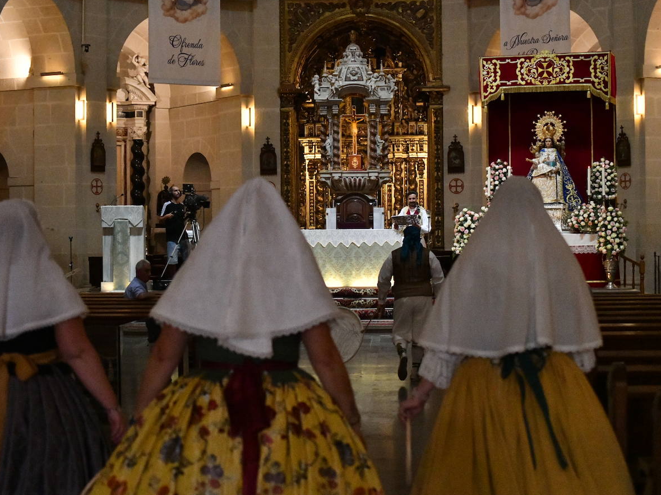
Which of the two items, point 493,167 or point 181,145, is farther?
point 181,145

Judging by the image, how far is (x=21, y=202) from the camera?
3.46 meters

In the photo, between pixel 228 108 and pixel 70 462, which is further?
pixel 228 108

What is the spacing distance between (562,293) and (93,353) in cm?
182

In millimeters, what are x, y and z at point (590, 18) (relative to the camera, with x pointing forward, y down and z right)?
(17714, -4382, 4952)

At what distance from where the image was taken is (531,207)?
3.54 meters

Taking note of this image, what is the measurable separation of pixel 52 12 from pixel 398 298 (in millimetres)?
11213

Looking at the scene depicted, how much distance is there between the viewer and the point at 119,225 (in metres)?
14.5

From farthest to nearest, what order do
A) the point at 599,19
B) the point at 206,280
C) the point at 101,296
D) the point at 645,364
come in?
1. the point at 599,19
2. the point at 101,296
3. the point at 645,364
4. the point at 206,280

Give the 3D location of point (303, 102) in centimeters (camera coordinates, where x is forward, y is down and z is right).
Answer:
(1870, -295, -55)

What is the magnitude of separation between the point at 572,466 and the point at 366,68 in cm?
1360

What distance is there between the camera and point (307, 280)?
2.98 metres

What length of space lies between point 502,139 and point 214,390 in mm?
14271

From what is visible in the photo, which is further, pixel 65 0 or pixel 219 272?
pixel 65 0

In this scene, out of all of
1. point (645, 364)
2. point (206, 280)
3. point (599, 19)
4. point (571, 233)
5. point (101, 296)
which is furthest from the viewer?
point (599, 19)

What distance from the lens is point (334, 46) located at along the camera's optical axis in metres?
19.1

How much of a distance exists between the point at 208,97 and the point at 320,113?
159 inches

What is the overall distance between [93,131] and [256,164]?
320 cm

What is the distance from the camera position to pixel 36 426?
11.2ft

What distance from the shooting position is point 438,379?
142 inches

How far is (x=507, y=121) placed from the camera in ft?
54.3

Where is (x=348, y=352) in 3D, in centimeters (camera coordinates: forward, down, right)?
(415, 47, 8)

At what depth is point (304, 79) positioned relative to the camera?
18.9 metres
